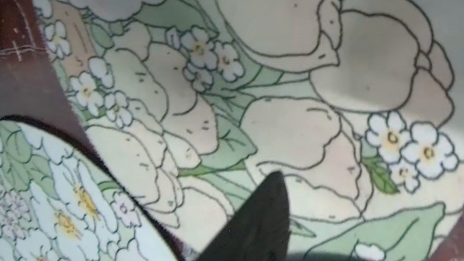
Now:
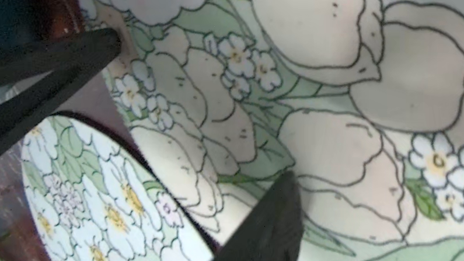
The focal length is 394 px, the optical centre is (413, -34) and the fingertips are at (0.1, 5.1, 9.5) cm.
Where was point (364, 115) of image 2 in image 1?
[324, 99]
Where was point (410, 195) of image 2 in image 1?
[367, 172]
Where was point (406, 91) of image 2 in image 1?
[362, 74]
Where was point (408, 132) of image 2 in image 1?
[365, 113]
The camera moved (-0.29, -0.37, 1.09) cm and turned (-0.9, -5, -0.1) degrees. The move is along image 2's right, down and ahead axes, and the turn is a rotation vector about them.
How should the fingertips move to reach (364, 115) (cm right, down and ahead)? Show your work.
Same point in image 1: (324, 99)
Lens distortion: small
Corrected for the turn = (324, 99) rotated by (0.9, 5, 0.1) degrees = (360, 90)
Parallax in y = 90 − 115 = -25 px
Pixels from centre = 90 − (-34) = 124 px
Depth = (focal length × move down − pixels from centre × move ahead) / parallax = (394 × (-0.37) − 124 × 1.09) / (-25) = (-145.78 − 135.16) / (-25) = -280.94 / (-25) = 11.2 cm
Right of the camera ≈ -1.4 cm
Down from the camera ≈ 3.9 cm
Offset = (right, down, depth) − fingertips = (-1.4, 3.9, 11.2) − (0.1, 5.1, 9.5) = (-1.5, -1.2, 1.7) cm
Between the fingers? no
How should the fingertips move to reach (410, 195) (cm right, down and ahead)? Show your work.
Same point in image 1: (367, 172)
Lens distortion: small
Corrected for the turn = (367, 172) rotated by (0.9, 5, 0.1) degrees = (401, 163)
Parallax in y = 163 − 195 = -32 px
Pixels from centre = 163 − (-34) = 197 px
Depth = (focal length × move down − pixels from centre × move ahead) / parallax = (394 × (-0.37) − 197 × 1.09) / (-32) = (-145.78 − 214.73) / (-32) = -360.51 / (-32) = 11.3 cm
Right of the camera ≈ -0.1 cm
Down from the camera ≈ 6.1 cm
Offset = (right, down, depth) − fingertips = (-0.1, 6.1, 11.3) − (0.1, 5.1, 9.5) = (-0.2, 1.0, 1.8) cm
Between the fingers? maybe
